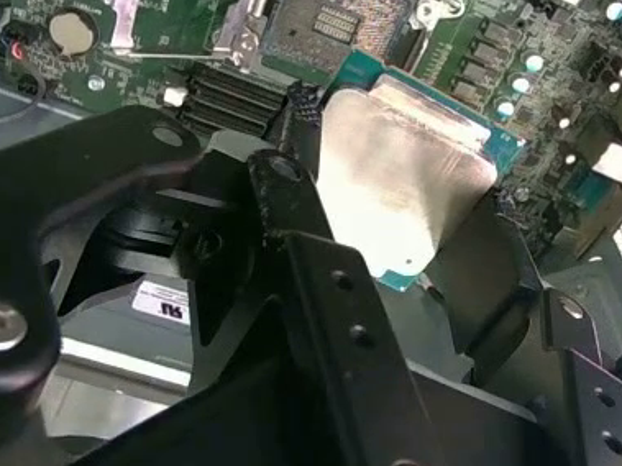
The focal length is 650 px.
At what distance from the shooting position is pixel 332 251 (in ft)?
0.294

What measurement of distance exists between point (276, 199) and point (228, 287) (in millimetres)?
16

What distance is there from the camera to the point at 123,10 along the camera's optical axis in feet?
0.990

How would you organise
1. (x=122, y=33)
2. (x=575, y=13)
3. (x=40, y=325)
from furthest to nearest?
(x=122, y=33) → (x=575, y=13) → (x=40, y=325)

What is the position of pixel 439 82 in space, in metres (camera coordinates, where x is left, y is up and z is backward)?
(-0.062, 0.073, -0.312)

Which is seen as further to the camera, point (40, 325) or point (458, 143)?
point (458, 143)

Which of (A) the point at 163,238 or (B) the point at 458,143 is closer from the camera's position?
(A) the point at 163,238

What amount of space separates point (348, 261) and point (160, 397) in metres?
0.166

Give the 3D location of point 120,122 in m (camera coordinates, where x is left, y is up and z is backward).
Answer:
(0.029, 0.017, -0.101)

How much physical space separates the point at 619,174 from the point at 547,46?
70 millimetres

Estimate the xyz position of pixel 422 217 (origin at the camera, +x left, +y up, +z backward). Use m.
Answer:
(-0.025, 0.004, -0.146)

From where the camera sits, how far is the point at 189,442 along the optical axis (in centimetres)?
6.7

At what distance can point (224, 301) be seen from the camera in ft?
0.336

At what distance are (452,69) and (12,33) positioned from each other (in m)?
0.204

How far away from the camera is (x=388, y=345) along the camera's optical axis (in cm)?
7.8

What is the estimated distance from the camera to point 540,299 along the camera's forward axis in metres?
0.114

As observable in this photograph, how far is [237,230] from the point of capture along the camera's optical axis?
0.105m

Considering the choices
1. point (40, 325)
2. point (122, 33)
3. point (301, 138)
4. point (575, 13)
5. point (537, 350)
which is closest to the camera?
point (40, 325)

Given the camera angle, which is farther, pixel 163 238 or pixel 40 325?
pixel 163 238

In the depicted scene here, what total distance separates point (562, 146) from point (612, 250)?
0.191 ft

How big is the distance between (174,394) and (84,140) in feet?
0.516

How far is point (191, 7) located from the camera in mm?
300

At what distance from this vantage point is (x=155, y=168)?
0.096 m
